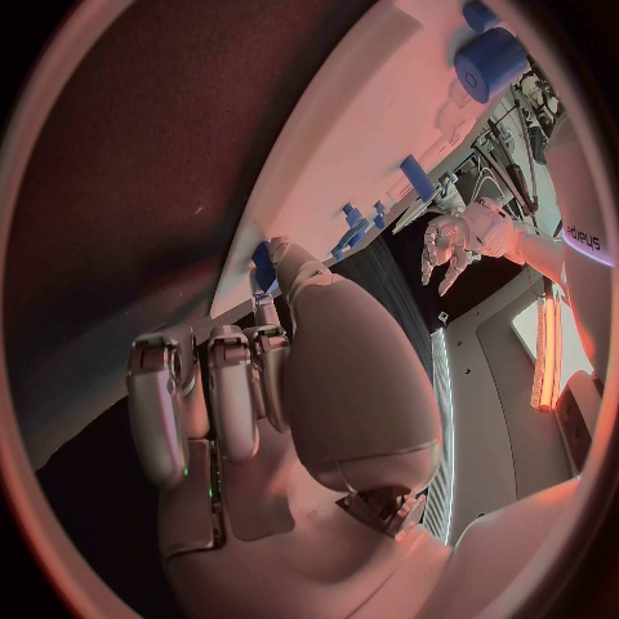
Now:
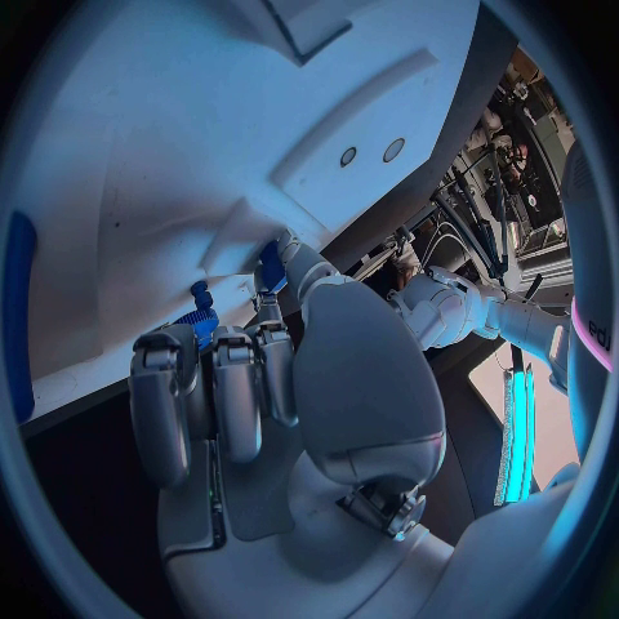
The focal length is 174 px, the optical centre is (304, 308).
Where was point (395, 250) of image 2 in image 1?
[439, 191]
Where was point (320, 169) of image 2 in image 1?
[432, 155]
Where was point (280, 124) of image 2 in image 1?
[429, 144]
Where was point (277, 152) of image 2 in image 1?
[424, 151]
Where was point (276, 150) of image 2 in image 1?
[424, 150]
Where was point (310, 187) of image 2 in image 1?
[427, 162]
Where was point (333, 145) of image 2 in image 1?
[439, 148]
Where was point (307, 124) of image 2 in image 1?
[434, 142]
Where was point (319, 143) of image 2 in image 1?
[435, 148]
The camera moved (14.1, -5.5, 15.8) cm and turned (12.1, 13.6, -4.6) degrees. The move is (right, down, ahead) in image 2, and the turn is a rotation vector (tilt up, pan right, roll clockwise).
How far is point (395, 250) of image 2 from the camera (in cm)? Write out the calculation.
Same point in image 1: (439, 191)
Lens distortion: too large to triangulate
Depth by eye ~ 134.9 cm
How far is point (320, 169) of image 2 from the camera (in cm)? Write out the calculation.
Same point in image 1: (432, 155)
Lens distortion: too large to triangulate
Depth by eye ~ 9.0 cm
